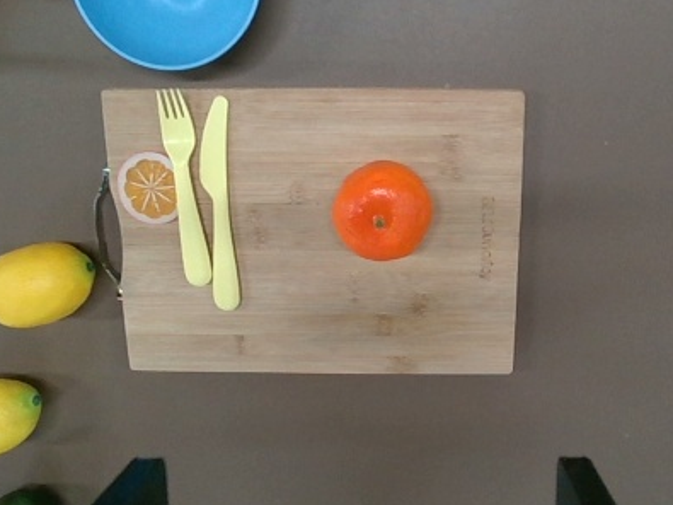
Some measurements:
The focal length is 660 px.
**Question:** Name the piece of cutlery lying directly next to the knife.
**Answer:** the fork

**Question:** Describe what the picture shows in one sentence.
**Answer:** A wooden cutting board with a metal handle lies on a grey surface, holding a yellow fork, a yellow knife, a citrus slice design and a round orange-red fruit, with a blue bowl and yellow lemon-like fruits nearby.

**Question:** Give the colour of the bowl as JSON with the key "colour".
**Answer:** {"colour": "blue"}

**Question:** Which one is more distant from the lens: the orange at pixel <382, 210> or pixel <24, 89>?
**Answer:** pixel <24, 89>

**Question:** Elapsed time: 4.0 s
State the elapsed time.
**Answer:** 4.0 s

